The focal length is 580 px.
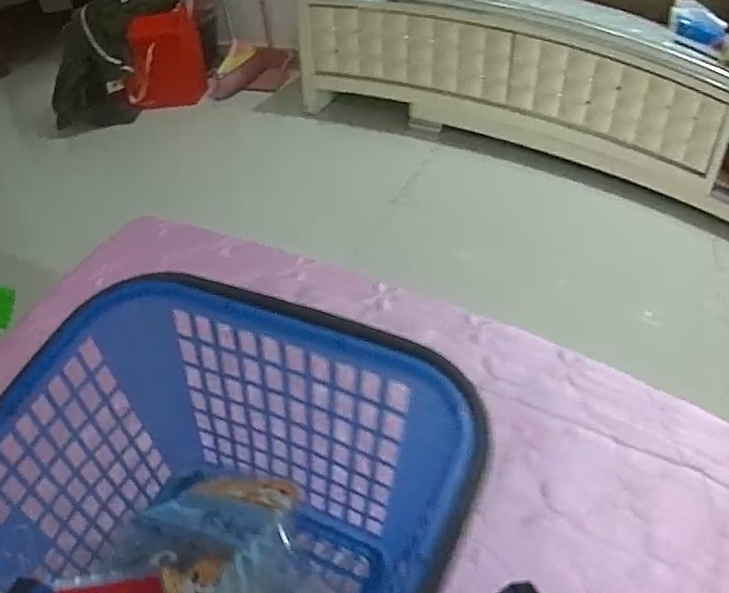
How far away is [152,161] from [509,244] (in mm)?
926

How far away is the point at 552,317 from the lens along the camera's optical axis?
39.89 inches

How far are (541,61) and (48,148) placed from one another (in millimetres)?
1425

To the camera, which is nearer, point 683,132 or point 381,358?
point 381,358

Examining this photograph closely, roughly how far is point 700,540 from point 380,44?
1376 mm

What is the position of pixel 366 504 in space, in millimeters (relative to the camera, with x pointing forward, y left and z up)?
(239, -2, -90)

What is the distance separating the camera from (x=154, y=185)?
1344mm

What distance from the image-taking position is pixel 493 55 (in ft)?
4.230

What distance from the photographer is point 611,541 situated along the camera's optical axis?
0.263 meters

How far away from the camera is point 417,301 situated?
0.390 meters

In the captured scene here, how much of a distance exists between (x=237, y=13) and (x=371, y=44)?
2.127 feet

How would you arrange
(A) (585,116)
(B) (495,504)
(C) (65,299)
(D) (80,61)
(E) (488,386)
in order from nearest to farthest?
1. (B) (495,504)
2. (E) (488,386)
3. (C) (65,299)
4. (A) (585,116)
5. (D) (80,61)

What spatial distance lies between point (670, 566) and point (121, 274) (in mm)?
424

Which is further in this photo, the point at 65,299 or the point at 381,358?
the point at 65,299

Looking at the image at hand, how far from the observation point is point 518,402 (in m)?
0.329

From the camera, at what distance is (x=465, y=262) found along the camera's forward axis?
1.112 meters

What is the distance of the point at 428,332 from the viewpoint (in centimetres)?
36.8

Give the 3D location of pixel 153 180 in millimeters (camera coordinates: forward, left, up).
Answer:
(1365, 515, 311)

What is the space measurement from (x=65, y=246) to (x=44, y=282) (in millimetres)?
122

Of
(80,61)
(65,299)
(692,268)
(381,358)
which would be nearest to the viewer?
(381,358)

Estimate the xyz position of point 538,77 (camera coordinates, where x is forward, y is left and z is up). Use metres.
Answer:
(1.277, -0.427, 0.542)

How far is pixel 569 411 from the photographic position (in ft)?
1.067

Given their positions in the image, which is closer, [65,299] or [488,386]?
[488,386]
